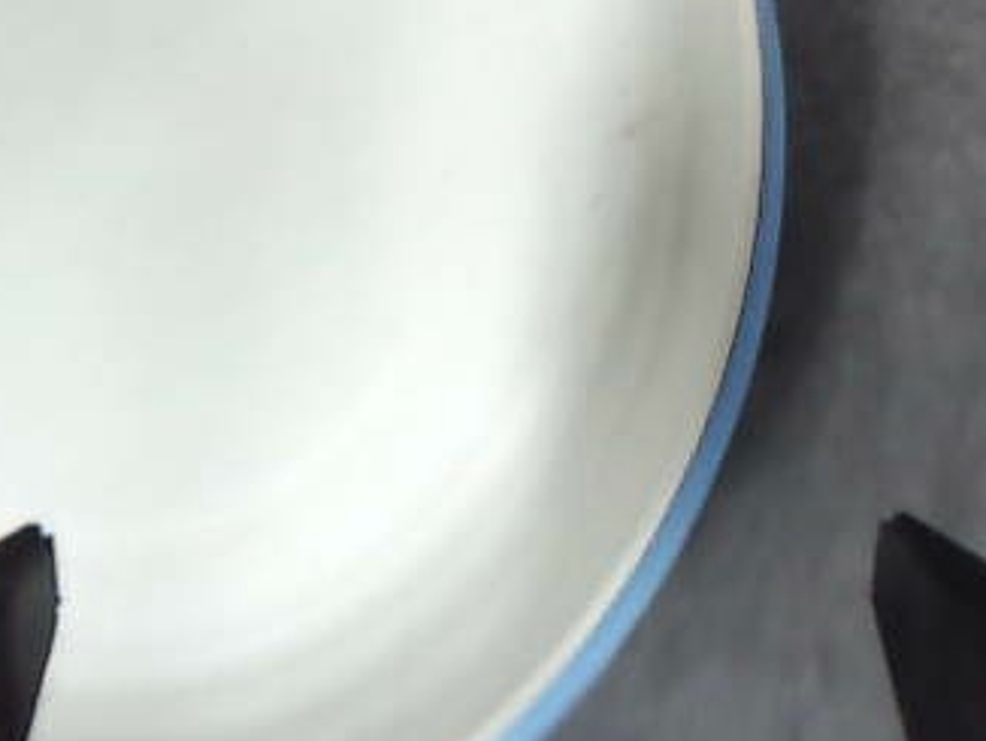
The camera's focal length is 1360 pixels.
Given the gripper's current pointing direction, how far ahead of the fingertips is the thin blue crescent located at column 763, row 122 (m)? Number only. 0.057
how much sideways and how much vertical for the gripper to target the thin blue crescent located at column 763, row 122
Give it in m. right 0.036, up 0.025
